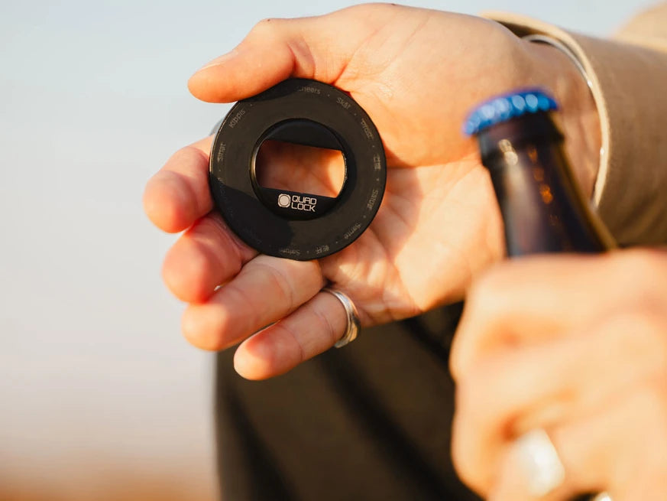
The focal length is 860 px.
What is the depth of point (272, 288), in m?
0.361
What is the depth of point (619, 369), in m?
0.240
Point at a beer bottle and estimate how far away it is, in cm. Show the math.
Position in the image: (533, 177)
Edges: (497, 97), (568, 252)
Apparent size = sqrt((568 - 497)**2 + (252 - 97)**2) = 170 px
Real size ~ 5.4 cm
Depth = focal length * real size / apparent size = 860 * 5.4 / 170 = 27.3 cm
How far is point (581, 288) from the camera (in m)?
0.245
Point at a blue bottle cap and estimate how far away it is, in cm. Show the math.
Position in the image: (507, 108)
Edges: (464, 124), (550, 95)
Apparent size = sqrt((550 - 464)**2 + (124 - 95)**2) = 91 px
Real size ~ 2.9 cm
Depth = focal length * real size / apparent size = 860 * 2.9 / 91 = 27.4 cm
